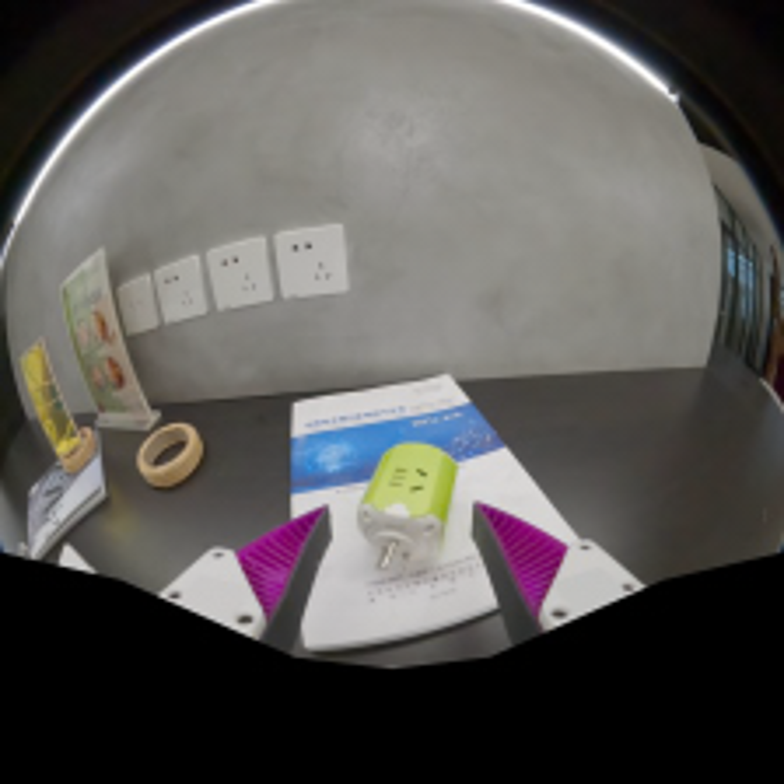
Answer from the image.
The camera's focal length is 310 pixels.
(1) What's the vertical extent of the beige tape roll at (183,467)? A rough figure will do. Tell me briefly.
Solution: I'd say 26 millimetres.
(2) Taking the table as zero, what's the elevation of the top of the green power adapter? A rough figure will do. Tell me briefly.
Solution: It reaches 79 millimetres.
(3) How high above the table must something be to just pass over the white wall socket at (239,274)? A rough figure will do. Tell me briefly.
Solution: It reaches 222 millimetres.
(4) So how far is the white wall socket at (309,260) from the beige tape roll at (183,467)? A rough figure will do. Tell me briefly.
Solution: About 293 millimetres, straight-line.
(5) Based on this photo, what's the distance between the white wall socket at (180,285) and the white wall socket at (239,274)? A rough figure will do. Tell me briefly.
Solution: It's about 103 millimetres.
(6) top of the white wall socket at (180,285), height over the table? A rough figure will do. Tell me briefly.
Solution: Its top is 225 millimetres up.
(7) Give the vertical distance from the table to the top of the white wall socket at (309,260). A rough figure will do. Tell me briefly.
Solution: Its top is 224 millimetres up.
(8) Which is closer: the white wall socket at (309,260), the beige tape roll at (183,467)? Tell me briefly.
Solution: Closer: the beige tape roll
